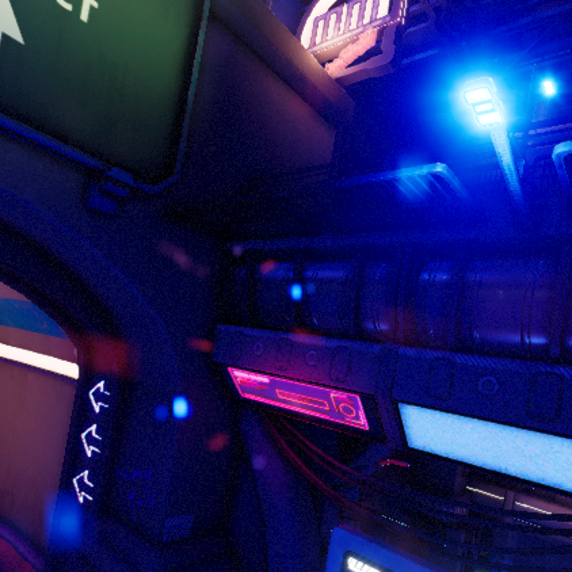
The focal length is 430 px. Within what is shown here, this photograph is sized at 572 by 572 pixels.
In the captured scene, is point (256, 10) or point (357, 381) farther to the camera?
point (256, 10)

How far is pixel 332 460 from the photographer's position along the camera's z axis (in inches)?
387

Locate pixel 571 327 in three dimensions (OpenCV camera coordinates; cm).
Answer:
(428, 69, 698)

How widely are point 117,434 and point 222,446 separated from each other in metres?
3.17

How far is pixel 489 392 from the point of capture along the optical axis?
715 cm

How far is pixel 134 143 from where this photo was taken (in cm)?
883

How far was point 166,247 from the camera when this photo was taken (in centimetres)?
1020

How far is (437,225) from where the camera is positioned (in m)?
8.13

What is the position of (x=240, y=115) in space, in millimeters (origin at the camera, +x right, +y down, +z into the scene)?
(-1274, -4392, 12084)

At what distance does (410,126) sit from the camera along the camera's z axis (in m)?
25.1

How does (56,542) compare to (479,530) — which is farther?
(479,530)

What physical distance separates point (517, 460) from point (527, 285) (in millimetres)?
2896

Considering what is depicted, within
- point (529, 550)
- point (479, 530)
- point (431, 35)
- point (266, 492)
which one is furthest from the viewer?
point (479, 530)

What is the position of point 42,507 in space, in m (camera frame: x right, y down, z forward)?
(-9.10, 8.27, 14.49)

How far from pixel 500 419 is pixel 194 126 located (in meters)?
9.03

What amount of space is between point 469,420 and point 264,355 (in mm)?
4534

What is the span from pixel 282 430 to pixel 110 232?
252 inches

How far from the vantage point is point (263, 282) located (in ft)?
35.5

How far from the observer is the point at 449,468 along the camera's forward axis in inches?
884

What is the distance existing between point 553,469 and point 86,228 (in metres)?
9.40

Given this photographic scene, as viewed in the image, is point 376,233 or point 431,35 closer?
point 376,233

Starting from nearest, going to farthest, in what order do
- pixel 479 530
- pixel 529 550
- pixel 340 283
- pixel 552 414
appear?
pixel 552 414
pixel 529 550
pixel 340 283
pixel 479 530

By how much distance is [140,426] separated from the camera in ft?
37.4
